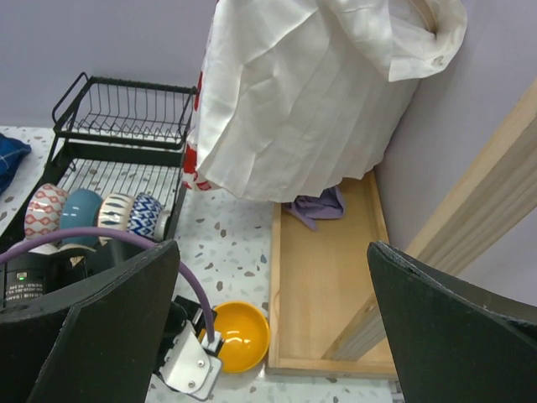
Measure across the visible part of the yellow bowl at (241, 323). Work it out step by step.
Real size ≈ 10.6 cm
Edge pixels: (239, 301), (247, 369)
Size in the image = √((247 − 239)² + (369 − 301)²) = 68 px
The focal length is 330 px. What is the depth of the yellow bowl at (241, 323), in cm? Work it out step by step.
Distance from the camera = focal length × real size / size in the image = 330 × 10.6 / 68 = 51.4 cm
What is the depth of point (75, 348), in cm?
7.5
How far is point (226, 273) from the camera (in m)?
0.647
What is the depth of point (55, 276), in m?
0.315
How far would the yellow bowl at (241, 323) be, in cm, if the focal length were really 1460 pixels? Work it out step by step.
Distance from the camera = focal length × real size / size in the image = 1460 × 10.6 / 68 = 227.6 cm
